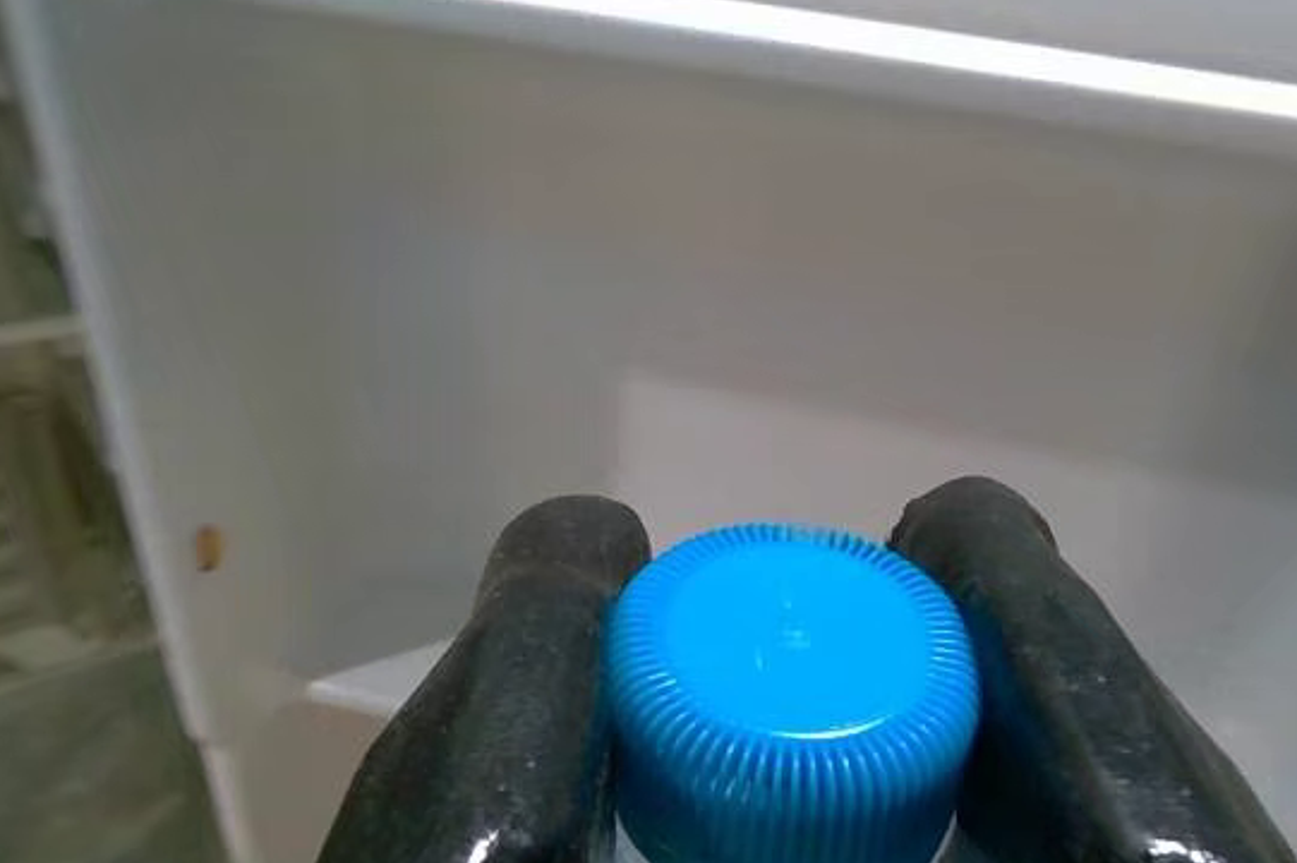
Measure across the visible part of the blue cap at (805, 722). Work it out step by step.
Physical size: about 2.6 cm
Endpoints: (614, 722), (974, 722)
Size in the image = 974 - 614 = 360 px
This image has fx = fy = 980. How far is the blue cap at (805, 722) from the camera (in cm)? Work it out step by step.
Distance from the camera = focal length * physical size / size in the image = 980 * 2.6 / 360 = 7.1 cm
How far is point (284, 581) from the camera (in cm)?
29.8
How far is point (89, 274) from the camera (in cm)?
21.4
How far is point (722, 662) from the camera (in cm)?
7.1
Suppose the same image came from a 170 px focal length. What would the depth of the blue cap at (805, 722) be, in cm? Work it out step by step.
Distance from the camera = focal length * physical size / size in the image = 170 * 2.6 / 360 = 1.2 cm
